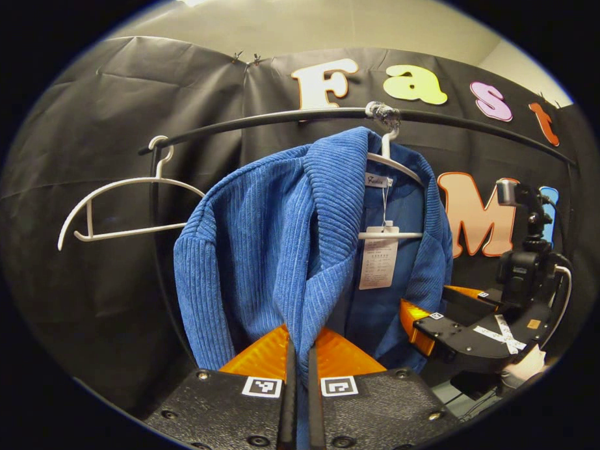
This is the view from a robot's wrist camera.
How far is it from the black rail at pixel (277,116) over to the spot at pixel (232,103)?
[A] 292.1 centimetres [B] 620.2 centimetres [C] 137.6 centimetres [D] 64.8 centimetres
D
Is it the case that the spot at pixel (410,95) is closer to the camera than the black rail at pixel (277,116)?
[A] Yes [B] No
B
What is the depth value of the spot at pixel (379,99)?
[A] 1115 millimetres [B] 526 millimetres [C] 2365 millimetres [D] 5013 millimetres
B
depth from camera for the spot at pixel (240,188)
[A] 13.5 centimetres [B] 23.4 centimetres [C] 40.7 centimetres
A
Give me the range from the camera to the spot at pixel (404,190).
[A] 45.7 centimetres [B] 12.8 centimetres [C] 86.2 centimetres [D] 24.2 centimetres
D
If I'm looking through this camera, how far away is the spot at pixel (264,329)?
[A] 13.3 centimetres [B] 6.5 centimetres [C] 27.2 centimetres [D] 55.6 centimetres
A
